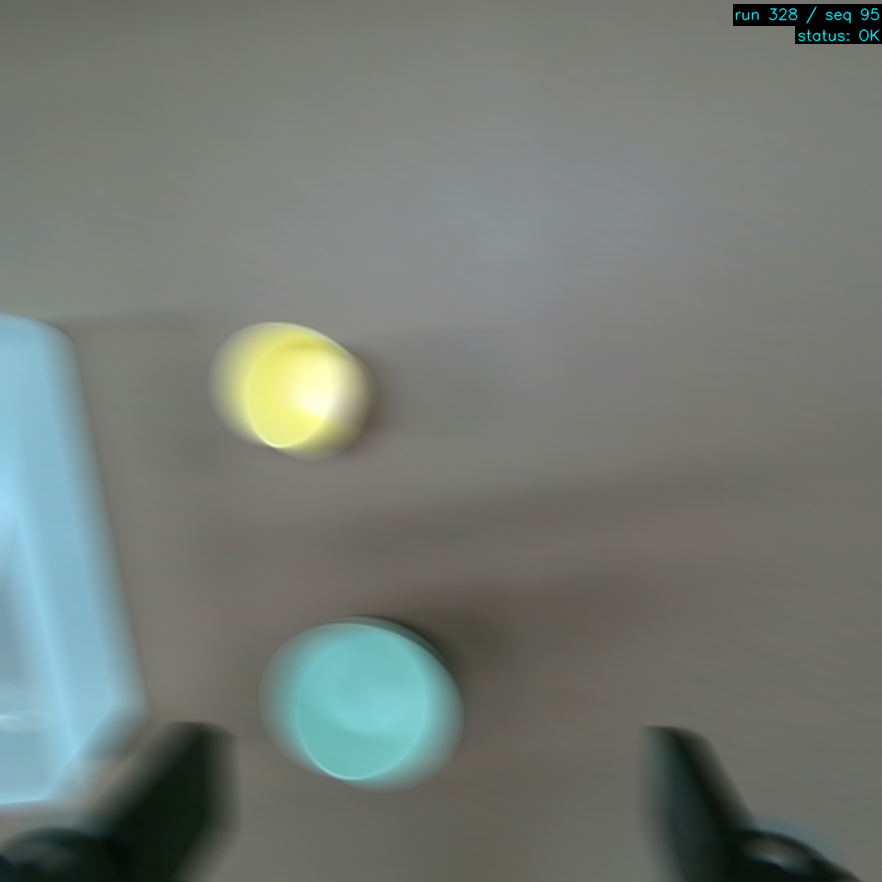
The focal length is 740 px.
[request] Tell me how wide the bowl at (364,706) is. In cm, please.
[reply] 11.6 cm
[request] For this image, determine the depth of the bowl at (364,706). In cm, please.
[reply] 55.4 cm
